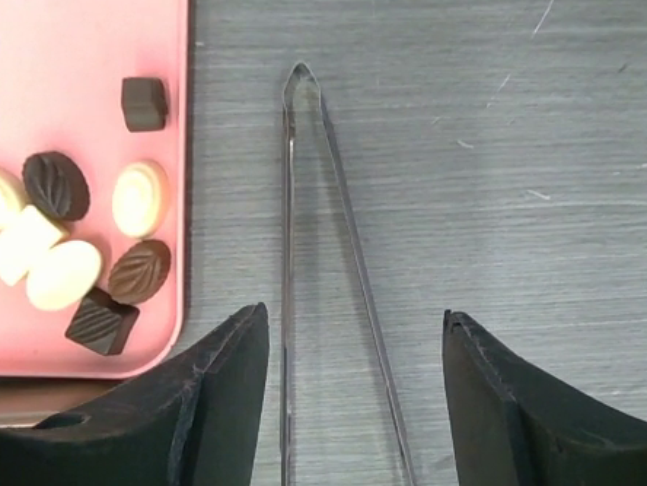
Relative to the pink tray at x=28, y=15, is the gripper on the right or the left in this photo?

right

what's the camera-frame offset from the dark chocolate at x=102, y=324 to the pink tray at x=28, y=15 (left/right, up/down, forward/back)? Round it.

left by 1 in / up by 6 in / back by 0 in

